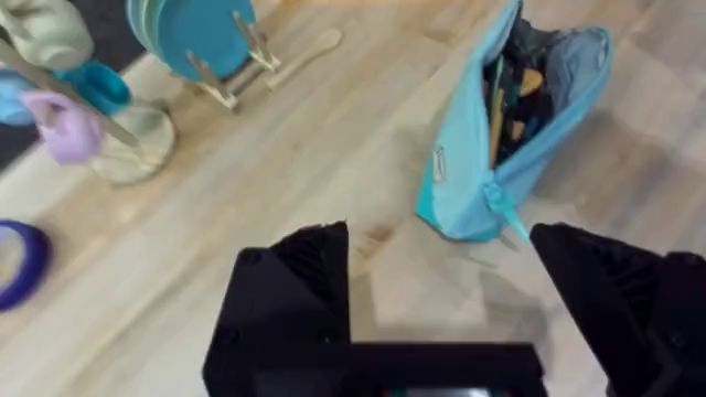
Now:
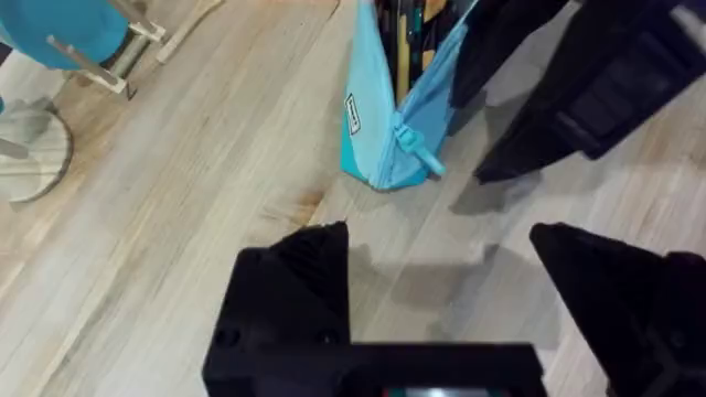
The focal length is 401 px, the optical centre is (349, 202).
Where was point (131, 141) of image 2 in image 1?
[228, 150]
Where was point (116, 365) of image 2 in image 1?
[165, 351]
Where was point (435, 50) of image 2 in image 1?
[527, 122]
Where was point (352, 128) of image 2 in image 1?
[435, 177]
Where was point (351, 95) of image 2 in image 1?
[442, 148]
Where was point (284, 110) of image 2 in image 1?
[370, 150]
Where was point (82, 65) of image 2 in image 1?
[206, 79]
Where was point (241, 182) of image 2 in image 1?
[318, 206]
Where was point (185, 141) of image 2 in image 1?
[275, 160]
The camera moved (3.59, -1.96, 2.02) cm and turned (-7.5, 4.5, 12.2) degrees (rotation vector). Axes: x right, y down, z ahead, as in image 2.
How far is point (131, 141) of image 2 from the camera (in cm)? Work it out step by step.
In image 1: (228, 150)
Lens distortion: small
With the camera's turn undone = (228, 150) rotated by (7.5, -4.5, -12.2) degrees = (175, 125)
Shift in x = 175 − 131 = 44 px
Pixels from centre = 175 − 349 = -174 px
Depth = (focal length × move right − pixels from centre × move ahead) ÷ shift = (401 × 3.59 − (-174) × 2.02) ÷ 44 = (1439.59 − (-351.48)) ÷ 44 = 1791.07 ÷ 44 = 40.7 cm
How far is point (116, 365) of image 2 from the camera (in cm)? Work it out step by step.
In image 1: (165, 351)
Lens distortion: small
With the camera's turn undone = (165, 351) rotated by (7.5, -4.5, -12.2) degrees = (166, 336)
Shift in x = 166 − 116 = 50 px
Pixels from centre = 166 − 349 = -183 px
Depth = (focal length × move right − pixels from centre × move ahead) ÷ shift = (401 × 3.59 − (-183) × 2.02) ÷ 50 = (1439.59 − (-369.66)) ÷ 50 = 1809.25 ÷ 50 = 36.2 cm
